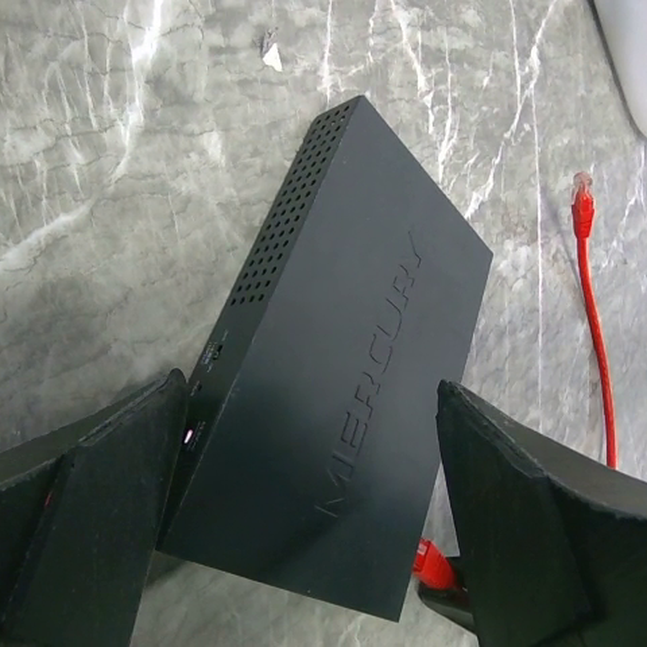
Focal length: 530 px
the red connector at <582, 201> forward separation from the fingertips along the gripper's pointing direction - 21 centimetres
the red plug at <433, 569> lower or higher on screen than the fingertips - lower
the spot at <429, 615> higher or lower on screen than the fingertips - lower
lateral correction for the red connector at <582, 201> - right: 18 centimetres
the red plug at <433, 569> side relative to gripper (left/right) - right
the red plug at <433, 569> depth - 21 centimetres
